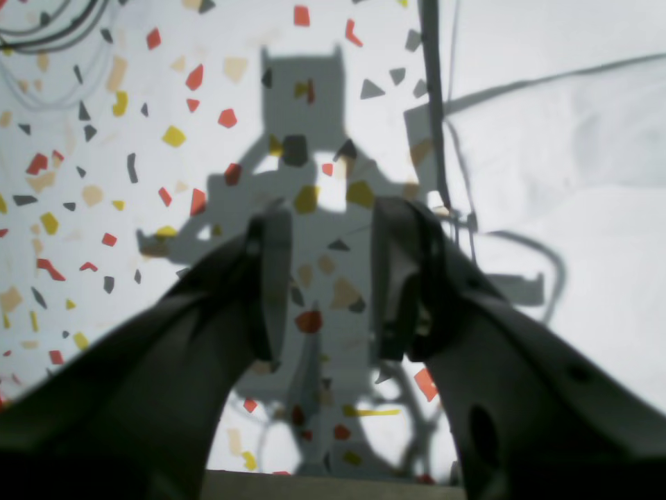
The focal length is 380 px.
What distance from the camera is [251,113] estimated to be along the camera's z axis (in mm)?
179

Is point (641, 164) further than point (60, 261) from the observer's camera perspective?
No

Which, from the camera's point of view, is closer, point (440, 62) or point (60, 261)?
point (440, 62)

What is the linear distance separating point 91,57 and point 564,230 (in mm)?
241

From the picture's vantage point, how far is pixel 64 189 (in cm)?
21.7

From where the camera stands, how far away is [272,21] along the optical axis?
168mm

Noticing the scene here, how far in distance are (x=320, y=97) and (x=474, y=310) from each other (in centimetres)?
12.8

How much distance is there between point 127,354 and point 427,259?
63 millimetres

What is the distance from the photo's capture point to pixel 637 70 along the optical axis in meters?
0.134

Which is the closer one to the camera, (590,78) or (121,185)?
(590,78)

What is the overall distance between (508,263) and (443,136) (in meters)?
0.061

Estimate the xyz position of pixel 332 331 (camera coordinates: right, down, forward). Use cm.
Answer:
(0.0, 4.1, 18.9)

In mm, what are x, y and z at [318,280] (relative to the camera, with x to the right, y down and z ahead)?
(-7, 15, 186)

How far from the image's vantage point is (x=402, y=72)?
15.7 cm

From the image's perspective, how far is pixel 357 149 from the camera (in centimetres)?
16.9

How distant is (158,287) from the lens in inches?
8.39

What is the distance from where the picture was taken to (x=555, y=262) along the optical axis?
6.05 inches

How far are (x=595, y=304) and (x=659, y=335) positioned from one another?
0.088 feet

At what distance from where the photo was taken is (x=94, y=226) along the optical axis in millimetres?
217

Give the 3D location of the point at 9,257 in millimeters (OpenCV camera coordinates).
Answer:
(-203, 5, 239)

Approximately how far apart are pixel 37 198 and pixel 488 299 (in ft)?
0.836
